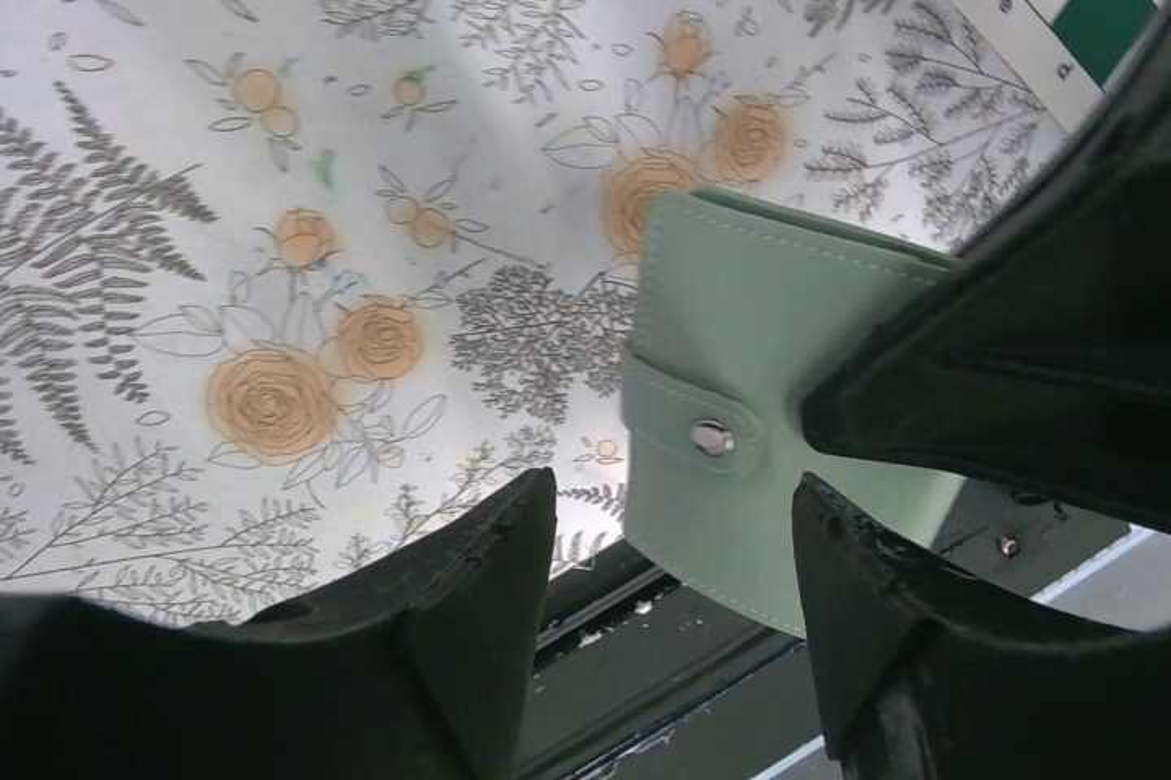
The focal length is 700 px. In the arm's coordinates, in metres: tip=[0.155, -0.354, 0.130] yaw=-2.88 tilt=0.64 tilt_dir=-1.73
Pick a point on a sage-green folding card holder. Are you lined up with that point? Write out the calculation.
Sage-green folding card holder: at (770, 283)
Going straight down, the gripper lands at: (638, 440)
Error right in the picture ≈ 0.022 m
Error up in the picture ≈ 0.043 m
Picture right, in the arm's axes = (cos(yaw), sin(yaw)) = (cos(-2.88), sin(-2.88)) = (-0.966, -0.259)
Picture up, in the arm's axes = (-sin(yaw), cos(yaw)) = (0.259, -0.966)
Move = error right × picture right + error up × picture up = 0.022 × (-0.966, -0.259) + 0.043 × (0.259, -0.966) = (-0.010, -0.047) m
Goal = tip + move = (0.155, -0.354) + (-0.010, -0.047) = (0.145, -0.401) m
Distance to move = √((-0.010)² + (-0.047)²) = 0.048 m
Lined up (within 0.02 m)? 0.048 ≥ 0.02, so no
